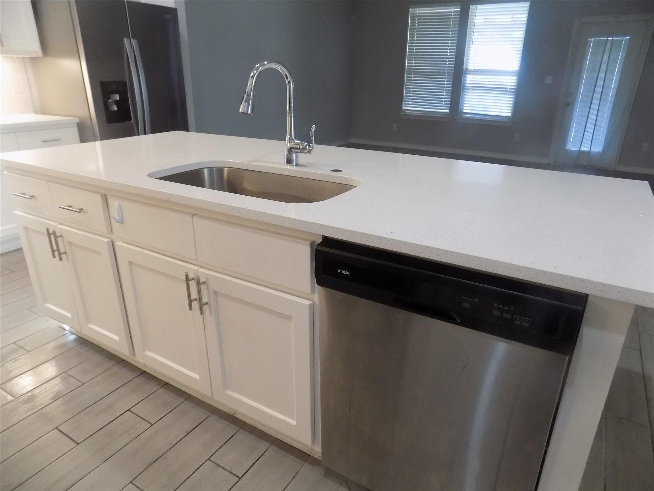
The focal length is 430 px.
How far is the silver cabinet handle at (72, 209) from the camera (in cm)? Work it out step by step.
Edges: (58, 205), (83, 211)
True size ≈ 9.8 cm
Apparent size = √((83 − 58)² + (211 − 205)²) = 26 px
Distance = focal length × true size ÷ apparent size = 430 × 9.8 ÷ 26 = 162.1 cm
